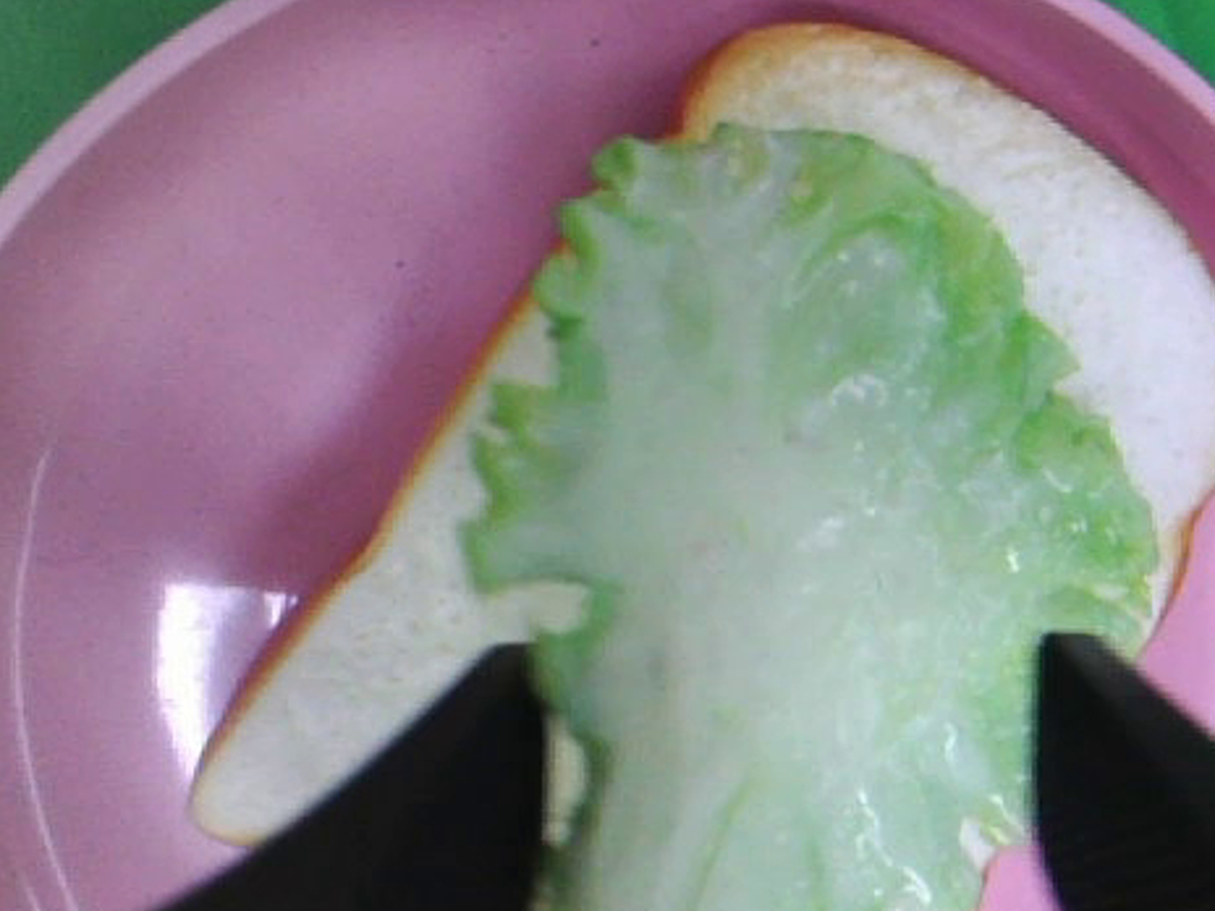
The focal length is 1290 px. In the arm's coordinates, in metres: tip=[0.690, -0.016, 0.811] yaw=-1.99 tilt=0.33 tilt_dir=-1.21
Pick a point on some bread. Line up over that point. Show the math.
Bread: at (1114, 276)
Spot straight below the gripper: (727, 640)
Offset right in the image ~ 0.059 m
Offset up in the image ~ 0.040 m
Image right, in the arm's axes = (cos(yaw), sin(yaw)) = (cos(-1.99), sin(-1.99)) = (-0.407, -0.913)
Image up, in the arm's axes = (-sin(yaw), cos(yaw)) = (0.913, -0.407)
Move = offset right * image right + offset up * image up = 0.059 * (-0.407, -0.913) + 0.040 * (0.913, -0.407) = (0.013, -0.070) m
New position = tip + move = (0.690, -0.016) + (0.013, -0.070) = (0.703, -0.086) m
Distance to move = sqrt(0.013**2 + (-0.070)**2) = 0.071 m
Already lined up (within 0.02 m)? 0.071 >= 0.02, so no
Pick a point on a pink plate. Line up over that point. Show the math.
Pink plate: at (223, 302)
Spot straight below the gripper: (727, 640)
Offset right in the image ~ -0.057 m
Offset up in the image ~ 0.035 m
Image right, in the arm's axes = (cos(yaw), sin(yaw)) = (cos(-1.99), sin(-1.99)) = (-0.407, -0.913)
Image up, in the arm's axes = (-sin(yaw), cos(yaw)) = (0.913, -0.407)
Move = offset right * image right + offset up * image up = -0.057 * (-0.407, -0.913) + 0.035 * (0.913, -0.407) = (0.055, 0.038) m
New position = tip + move = (0.690, -0.016) + (0.055, 0.038) = (0.745, 0.022) m
Distance to move = sqrt(0.055**2 + 0.038**2) = 0.067 m
Already lined up (within 0.02 m)? 0.067 >= 0.02, so no
